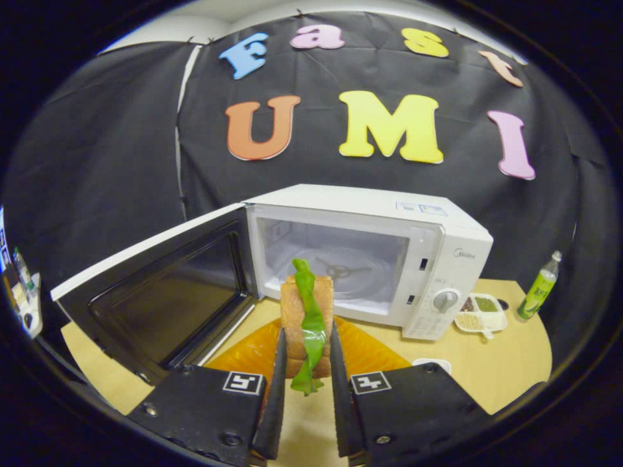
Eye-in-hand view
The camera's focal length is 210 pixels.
[request] Tell me how far into the scene the point at (174, 231) sits, measured from the camera. [centimeters]
[reply] It's 24.1 centimeters away.
[request] depth of the point at (313, 87)
[centimeters]
[reply] Looks like 56.9 centimeters.
[request] The point at (270, 298) or the point at (307, 98), farther from camera?
[reply] The more distant is the point at (307, 98).
[request] Depth reading at the point at (258, 221) in centimeters?
[reply] It's about 40.7 centimeters away.
[request] How distant is the point at (258, 221) from the point at (307, 98) in centimeters?
[reply] ~55.8 centimeters
[request] Which one is closer to the lens, the point at (174, 123) or the point at (309, 346), in this image?
[reply] The nearer one is the point at (309, 346).
[request] Length of the straight line joining the point at (313, 87) and the point at (270, 298) in centimeters?
[reply] Close to 78.7 centimeters.
